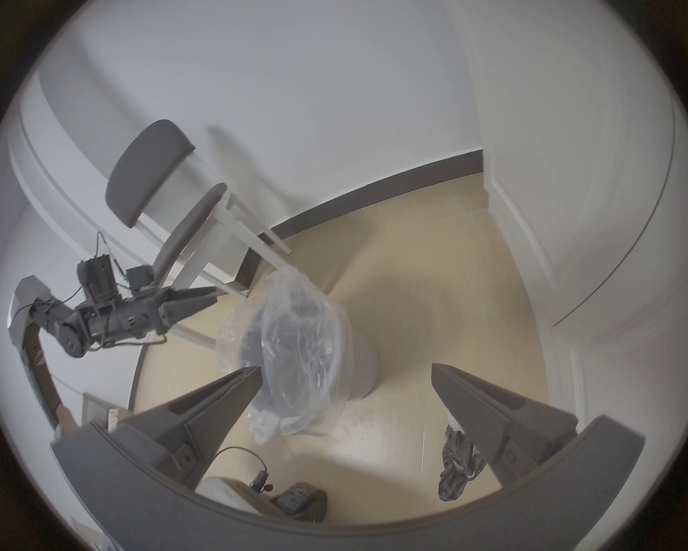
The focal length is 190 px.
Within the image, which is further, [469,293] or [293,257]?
[293,257]

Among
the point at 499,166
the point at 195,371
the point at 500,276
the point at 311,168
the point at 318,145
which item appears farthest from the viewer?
the point at 195,371

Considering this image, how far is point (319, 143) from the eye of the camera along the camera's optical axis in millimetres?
557

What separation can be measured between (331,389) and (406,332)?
31.3 centimetres

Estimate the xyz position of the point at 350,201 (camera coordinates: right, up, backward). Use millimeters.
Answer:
(25, 315, -756)

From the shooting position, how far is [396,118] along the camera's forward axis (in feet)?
1.509

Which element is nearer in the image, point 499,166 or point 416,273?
point 499,166

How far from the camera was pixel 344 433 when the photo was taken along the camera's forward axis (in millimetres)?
358

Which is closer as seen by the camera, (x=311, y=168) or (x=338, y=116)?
(x=338, y=116)

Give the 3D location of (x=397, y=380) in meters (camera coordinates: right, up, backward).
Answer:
(0.119, -0.234, -0.376)

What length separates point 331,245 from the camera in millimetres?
736

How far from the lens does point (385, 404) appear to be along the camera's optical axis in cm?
36.0

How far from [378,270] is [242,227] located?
39.0 centimetres

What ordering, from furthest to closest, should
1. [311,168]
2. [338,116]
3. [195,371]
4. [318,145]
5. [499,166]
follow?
[195,371], [311,168], [318,145], [338,116], [499,166]

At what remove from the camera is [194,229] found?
0.293 m

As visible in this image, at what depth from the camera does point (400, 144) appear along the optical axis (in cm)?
53.2

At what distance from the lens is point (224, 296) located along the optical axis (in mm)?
1001

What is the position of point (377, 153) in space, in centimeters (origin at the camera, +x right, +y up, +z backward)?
(11.7, 42.7, -57.2)

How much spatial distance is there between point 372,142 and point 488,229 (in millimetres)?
458

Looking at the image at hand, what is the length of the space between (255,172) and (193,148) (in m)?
0.262

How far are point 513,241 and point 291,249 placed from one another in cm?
84.9

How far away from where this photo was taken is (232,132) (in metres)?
0.508

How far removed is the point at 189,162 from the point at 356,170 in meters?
0.738
